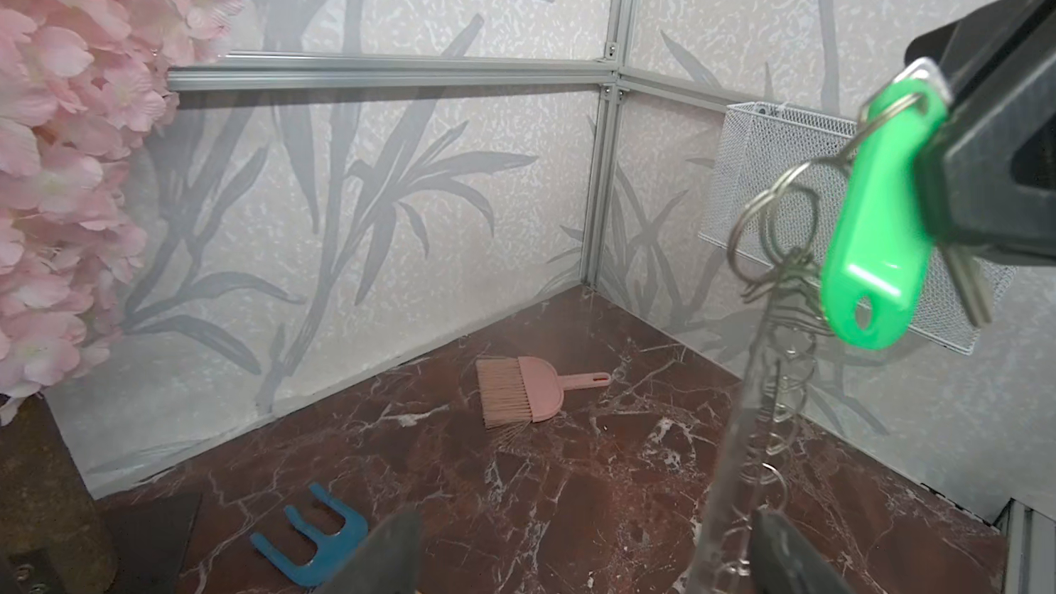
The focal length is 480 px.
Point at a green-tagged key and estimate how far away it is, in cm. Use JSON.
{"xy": [875, 266], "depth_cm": 8.5}
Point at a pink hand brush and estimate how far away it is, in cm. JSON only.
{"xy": [524, 387], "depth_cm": 68.3}
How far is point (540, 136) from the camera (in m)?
0.813
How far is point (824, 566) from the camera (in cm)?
7.6
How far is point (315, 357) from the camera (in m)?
0.650
